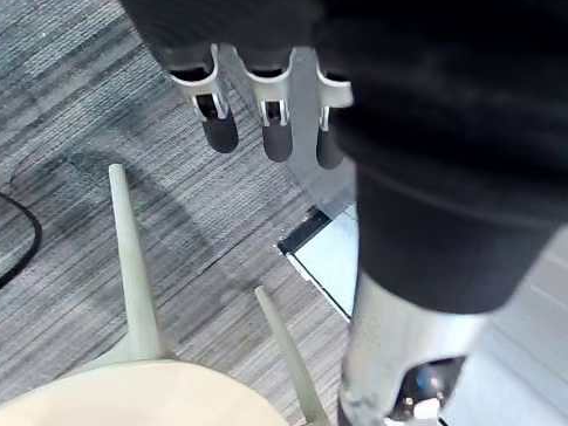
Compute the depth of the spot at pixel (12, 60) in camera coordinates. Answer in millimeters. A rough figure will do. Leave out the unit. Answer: 483
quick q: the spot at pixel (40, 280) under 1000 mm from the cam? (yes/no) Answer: yes
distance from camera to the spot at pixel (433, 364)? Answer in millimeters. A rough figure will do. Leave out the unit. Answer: 74
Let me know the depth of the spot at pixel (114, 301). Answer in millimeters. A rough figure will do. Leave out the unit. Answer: 674
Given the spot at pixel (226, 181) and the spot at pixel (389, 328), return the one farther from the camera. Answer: spot at pixel (226, 181)
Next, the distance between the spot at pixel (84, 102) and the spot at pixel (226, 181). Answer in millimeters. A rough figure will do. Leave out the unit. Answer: 239
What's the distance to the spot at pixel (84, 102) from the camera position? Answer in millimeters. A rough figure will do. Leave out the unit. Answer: 526
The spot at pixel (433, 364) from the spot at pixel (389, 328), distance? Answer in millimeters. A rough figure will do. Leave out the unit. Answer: 14
